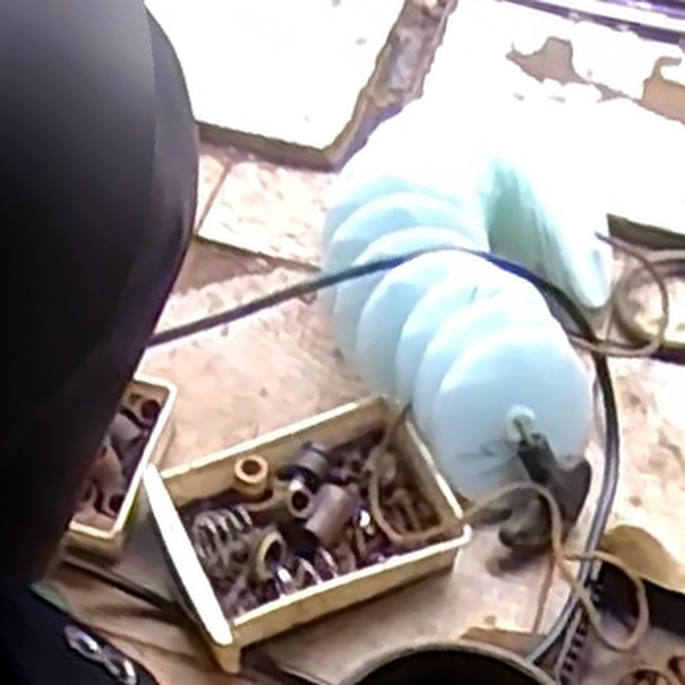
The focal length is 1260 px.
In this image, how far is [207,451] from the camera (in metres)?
0.832

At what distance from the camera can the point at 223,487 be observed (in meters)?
0.789

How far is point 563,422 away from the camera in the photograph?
77.9 cm

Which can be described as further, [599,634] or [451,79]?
[451,79]

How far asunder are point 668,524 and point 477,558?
4.95 inches

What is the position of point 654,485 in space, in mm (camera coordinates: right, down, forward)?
(202, 93, 824)

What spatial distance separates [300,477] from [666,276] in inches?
12.49

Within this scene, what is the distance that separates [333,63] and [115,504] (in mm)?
437

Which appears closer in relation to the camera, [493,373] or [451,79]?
[493,373]

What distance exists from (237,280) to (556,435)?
0.263 m

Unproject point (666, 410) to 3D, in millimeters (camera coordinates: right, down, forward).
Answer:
(216, 46, 853)

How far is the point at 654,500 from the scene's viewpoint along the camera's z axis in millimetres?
819

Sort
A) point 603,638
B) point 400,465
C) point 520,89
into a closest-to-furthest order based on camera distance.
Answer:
point 603,638, point 400,465, point 520,89

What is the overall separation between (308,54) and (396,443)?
39.8cm

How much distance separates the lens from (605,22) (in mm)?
1044

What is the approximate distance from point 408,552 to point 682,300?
29.0 centimetres

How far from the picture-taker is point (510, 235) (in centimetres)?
85.1

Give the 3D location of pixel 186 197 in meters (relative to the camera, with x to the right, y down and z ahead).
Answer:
(-0.049, -0.045, 0.396)

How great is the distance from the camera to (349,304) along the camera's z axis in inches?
33.78

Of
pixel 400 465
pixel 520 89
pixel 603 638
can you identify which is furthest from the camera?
pixel 520 89

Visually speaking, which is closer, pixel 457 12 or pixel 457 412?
pixel 457 412

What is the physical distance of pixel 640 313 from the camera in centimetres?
89.4

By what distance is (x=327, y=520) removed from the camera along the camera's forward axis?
77.3 centimetres
